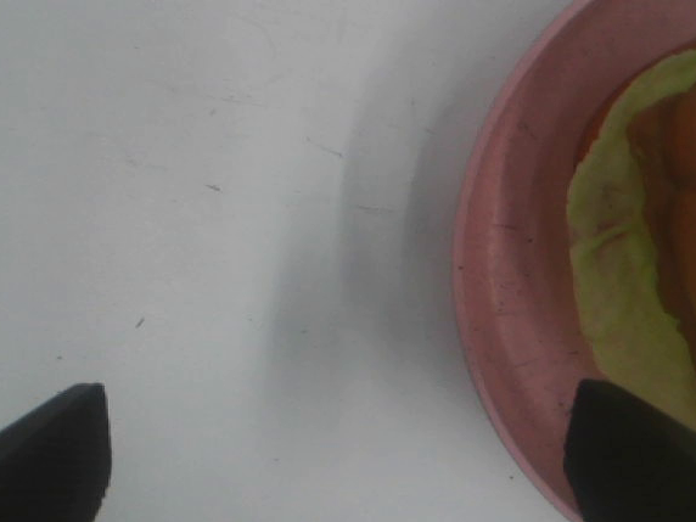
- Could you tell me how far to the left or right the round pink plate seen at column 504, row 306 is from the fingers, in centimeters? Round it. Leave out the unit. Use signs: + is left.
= -6
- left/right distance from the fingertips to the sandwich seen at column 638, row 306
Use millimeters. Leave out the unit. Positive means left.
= -91
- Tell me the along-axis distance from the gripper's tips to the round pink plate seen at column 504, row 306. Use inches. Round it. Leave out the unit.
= 3
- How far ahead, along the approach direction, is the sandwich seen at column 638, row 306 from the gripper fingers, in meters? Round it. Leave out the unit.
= 0.07
